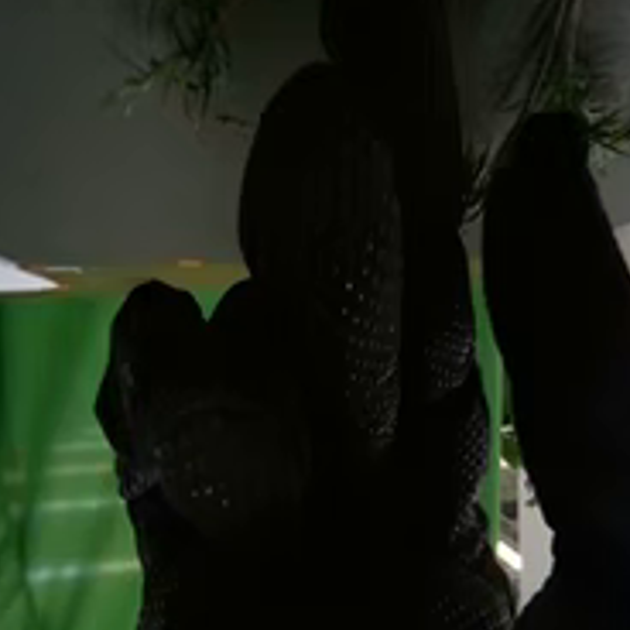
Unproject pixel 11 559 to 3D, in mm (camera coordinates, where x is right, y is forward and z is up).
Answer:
(-919, 1163, -418)

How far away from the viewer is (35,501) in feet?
3.892

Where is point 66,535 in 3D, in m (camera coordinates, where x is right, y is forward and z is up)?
(-0.777, 1.201, -0.389)

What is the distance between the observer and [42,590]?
117.7 cm

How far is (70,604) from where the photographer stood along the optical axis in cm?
119.1

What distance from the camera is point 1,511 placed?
116.4cm

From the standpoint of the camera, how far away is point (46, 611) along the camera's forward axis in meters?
1.176

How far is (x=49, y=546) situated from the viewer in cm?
118.8

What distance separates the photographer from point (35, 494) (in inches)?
46.74

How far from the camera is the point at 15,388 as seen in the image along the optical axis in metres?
1.190

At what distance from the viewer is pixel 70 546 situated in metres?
1.202

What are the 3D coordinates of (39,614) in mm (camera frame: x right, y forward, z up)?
(-844, 1171, -517)
